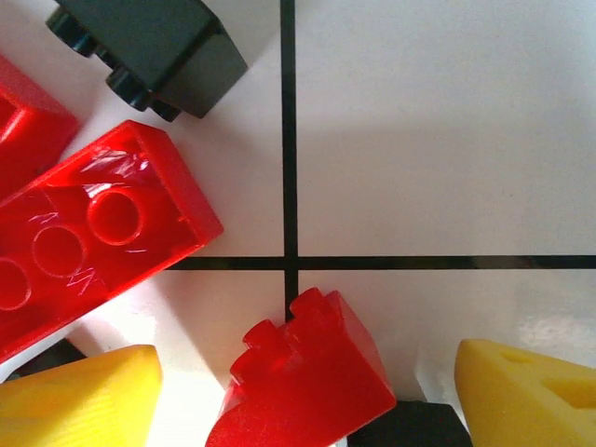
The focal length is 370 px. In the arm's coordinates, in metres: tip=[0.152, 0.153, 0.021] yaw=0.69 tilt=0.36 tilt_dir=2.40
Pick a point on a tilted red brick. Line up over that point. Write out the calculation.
Tilted red brick: pixel (307, 382)
Where the gripper would land: (305, 363)
Error right in the picture ≈ 0.001 m
Error up in the picture ≈ 0.001 m
Picture right, in the arm's axes = (cos(yaw), sin(yaw)) = (cos(0.69), sin(0.69)) = (0.771, 0.637)
Picture up, in the arm's axes = (-sin(yaw), cos(yaw)) = (-0.637, 0.771)
Move = error right × picture right + error up × picture up = 0.001 × (0.771, 0.637) + 0.001 × (-0.637, 0.771) = (0.000, 0.001) m
Goal = tip + move = (0.152, 0.153) + (0.000, 0.001) = (0.152, 0.154) m
Length of the move = √(0.000² + 0.001²) = 0.001 m
Lined up before moving (within 0.02 m)? 0.001 < 0.02, so yes
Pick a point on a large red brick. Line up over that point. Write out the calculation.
Large red brick: pixel (84, 242)
Where the gripper would land: (305, 363)
Error right in the picture ≈ -0.051 m
Error up in the picture ≈ 0.033 m
Picture right, in the arm's axes = (cos(yaw), sin(yaw)) = (cos(0.69), sin(0.69)) = (0.771, 0.637)
Picture up, in the arm's axes = (-sin(yaw), cos(yaw)) = (-0.637, 0.771)
Move = error right × picture right + error up × picture up = -0.051 × (0.771, 0.637) + 0.033 × (-0.637, 0.771) = (-0.060, -0.007) m
Goal = tip + move = (0.152, 0.153) + (-0.060, -0.007) = (0.092, 0.146) m
Length of the move = √((-0.060)² + (-0.007)²) = 0.060 m
Lined up before moving (within 0.02 m)? 0.060 ≥ 0.02, so no
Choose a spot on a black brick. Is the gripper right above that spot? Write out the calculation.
Black brick: pixel (154, 47)
Where the gripper would land: (305, 363)
Error right in the picture ≈ -0.027 m
Error up in the picture ≈ 0.072 m
Picture right, in the arm's axes = (cos(yaw), sin(yaw)) = (cos(0.69), sin(0.69)) = (0.771, 0.637)
Picture up, in the arm's axes = (-sin(yaw), cos(yaw)) = (-0.637, 0.771)
Move = error right × picture right + error up × picture up = -0.027 × (0.771, 0.637) + 0.072 × (-0.637, 0.771) = (-0.067, 0.038) m
Goal = tip + move = (0.152, 0.153) + (-0.067, 0.038) = (0.085, 0.191) m
Length of the move = √((-0.067)² + 0.038²) = 0.077 m
Lined up (within 0.02 m)? 0.077 ≥ 0.02, so no
